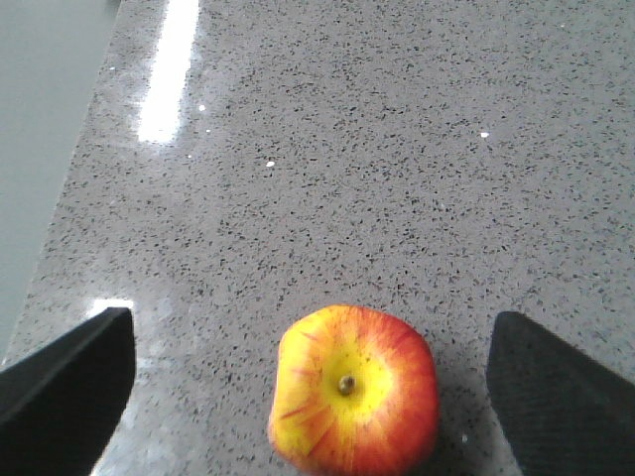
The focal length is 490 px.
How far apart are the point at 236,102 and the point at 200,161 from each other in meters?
0.05

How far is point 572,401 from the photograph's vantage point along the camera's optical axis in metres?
0.08

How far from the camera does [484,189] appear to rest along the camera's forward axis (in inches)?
11.63

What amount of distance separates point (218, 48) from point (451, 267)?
0.23 metres

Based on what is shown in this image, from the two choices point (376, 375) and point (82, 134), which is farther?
point (82, 134)

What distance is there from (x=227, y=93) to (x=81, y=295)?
16.2 cm

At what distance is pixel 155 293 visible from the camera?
274 mm

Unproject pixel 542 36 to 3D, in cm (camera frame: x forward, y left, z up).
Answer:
(35.4, -16.2, 13.4)

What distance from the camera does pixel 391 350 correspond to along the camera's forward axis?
188 mm

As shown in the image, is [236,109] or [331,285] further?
[236,109]

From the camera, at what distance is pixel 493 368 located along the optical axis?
0.365 ft

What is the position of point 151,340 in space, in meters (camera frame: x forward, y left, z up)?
(0.261, 0.087, -0.063)

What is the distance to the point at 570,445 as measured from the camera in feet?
0.27

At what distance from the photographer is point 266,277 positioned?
0.902ft

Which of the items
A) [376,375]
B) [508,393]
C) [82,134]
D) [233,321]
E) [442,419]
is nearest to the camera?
[508,393]

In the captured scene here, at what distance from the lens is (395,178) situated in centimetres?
30.2

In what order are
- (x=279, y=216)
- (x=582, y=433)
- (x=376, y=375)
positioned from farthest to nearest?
(x=279, y=216), (x=376, y=375), (x=582, y=433)

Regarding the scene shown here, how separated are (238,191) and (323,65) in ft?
0.39

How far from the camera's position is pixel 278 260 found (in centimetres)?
27.9

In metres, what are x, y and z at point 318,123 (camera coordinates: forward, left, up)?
(0.326, -0.002, 0.066)

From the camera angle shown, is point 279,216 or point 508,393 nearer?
point 508,393

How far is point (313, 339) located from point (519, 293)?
0.431 ft

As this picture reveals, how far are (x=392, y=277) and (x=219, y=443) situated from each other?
0.398 ft
